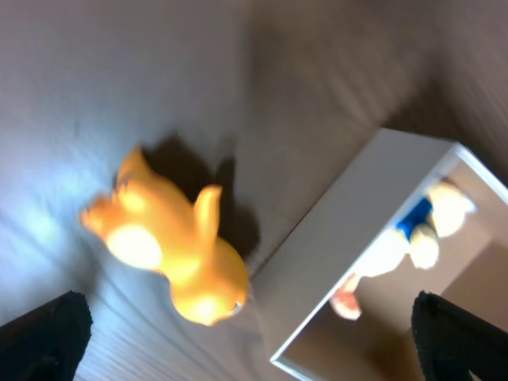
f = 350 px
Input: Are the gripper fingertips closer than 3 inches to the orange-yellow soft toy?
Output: No.
